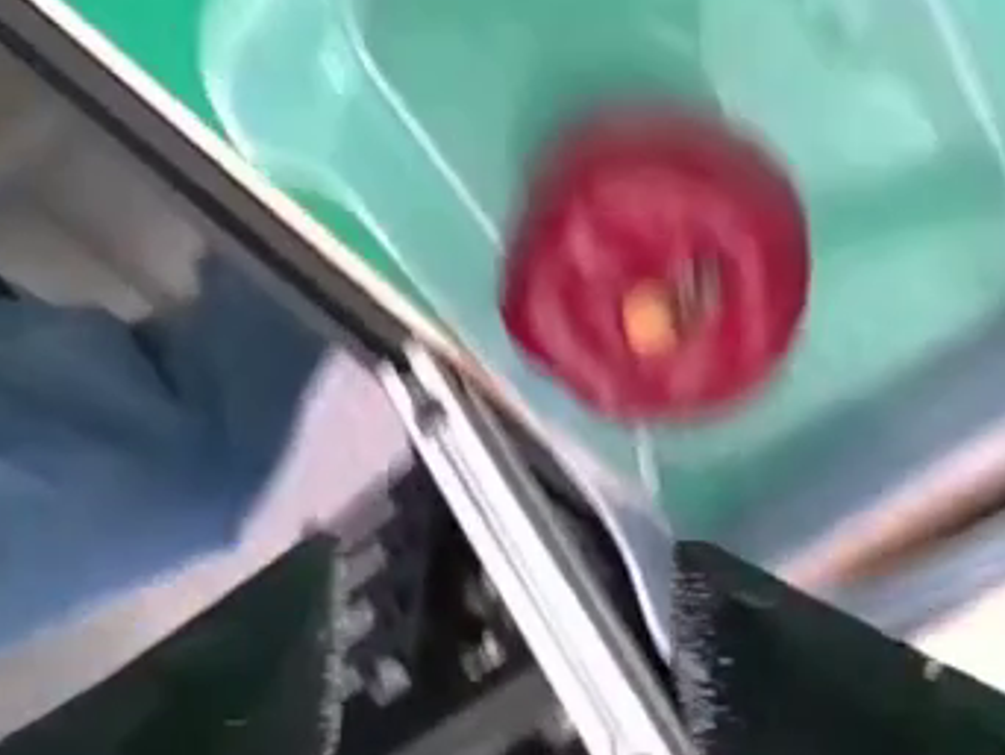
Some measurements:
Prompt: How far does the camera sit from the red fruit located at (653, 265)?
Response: Approximately 17.5 cm.

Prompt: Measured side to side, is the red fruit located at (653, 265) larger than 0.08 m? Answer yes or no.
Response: No.

